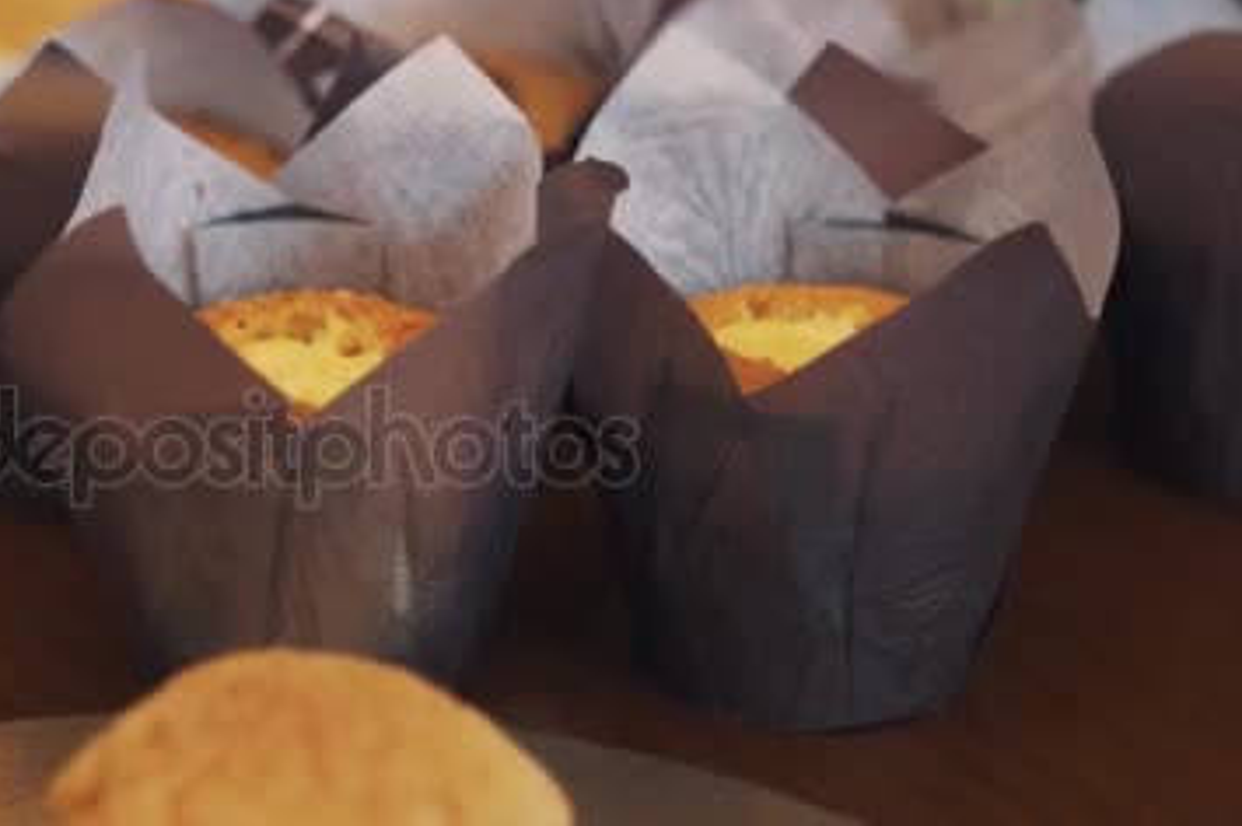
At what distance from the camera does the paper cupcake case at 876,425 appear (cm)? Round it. 61 cm
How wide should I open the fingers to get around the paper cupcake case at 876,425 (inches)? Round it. 3 in
